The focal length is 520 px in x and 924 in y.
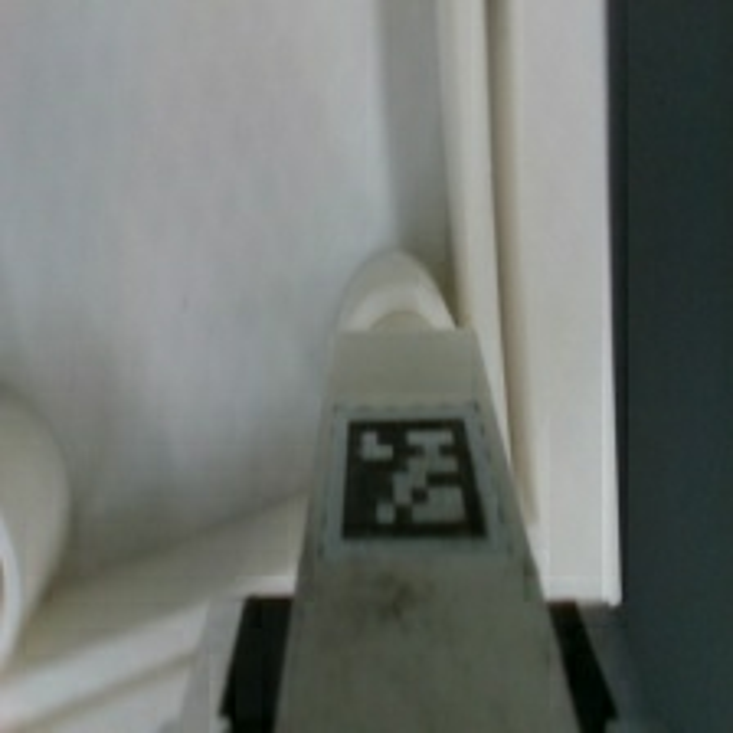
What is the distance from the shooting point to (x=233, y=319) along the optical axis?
5.76 inches

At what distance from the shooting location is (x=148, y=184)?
5.52 inches

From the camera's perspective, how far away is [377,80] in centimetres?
13.8

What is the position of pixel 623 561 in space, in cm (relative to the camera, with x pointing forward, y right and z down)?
(16.3, 7.9, 3.6)

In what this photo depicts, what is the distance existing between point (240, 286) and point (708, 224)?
13.3 centimetres

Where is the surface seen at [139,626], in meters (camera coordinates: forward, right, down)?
(0.146, -0.065, 0.042)

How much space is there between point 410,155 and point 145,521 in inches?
3.88

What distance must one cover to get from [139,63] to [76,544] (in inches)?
3.22

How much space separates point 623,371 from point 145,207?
13.9cm

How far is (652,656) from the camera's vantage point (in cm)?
16.8

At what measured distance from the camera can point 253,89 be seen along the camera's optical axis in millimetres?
137

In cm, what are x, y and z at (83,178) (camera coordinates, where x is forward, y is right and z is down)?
(13.9, -7.7, -2.8)

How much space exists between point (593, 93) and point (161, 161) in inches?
4.42

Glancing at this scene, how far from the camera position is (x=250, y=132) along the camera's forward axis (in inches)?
5.47

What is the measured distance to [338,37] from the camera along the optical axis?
136mm

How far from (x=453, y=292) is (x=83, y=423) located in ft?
0.35

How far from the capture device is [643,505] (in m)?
0.16

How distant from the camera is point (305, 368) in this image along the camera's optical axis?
14.9 cm
